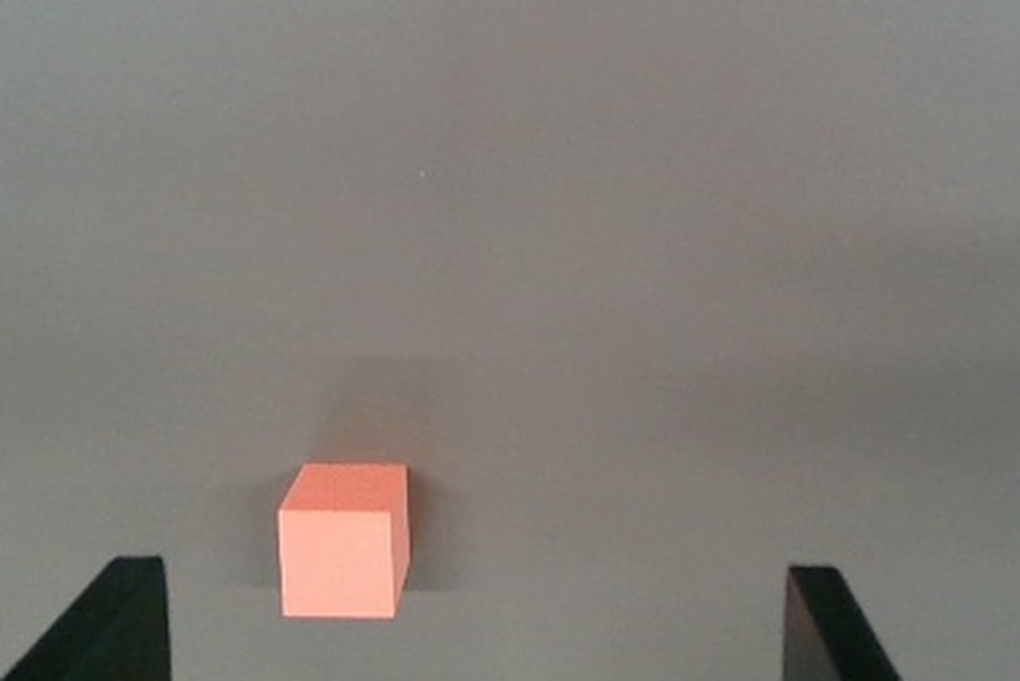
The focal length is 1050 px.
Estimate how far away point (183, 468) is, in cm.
61.0
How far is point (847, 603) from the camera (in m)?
0.13
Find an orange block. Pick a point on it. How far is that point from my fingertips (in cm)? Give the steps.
Where the fingertips would meet: at (485, 584), depth: about 16.4 cm
Orange block: at (345, 511), depth: about 55.6 cm
Ahead = object depth - fingertip depth = 55.6 - 16.4 = 39.2 cm
Right of the fingertips: about -10.0 cm
Down from the fingertips: about 10.4 cm
Straight-line distance = sqrt(ahead^2 + right^2 + down^2) = sqrt(39.2^2 + (-10.0)^2 + 10.4^2) = 41.8 cm
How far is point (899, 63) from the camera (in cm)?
56.3
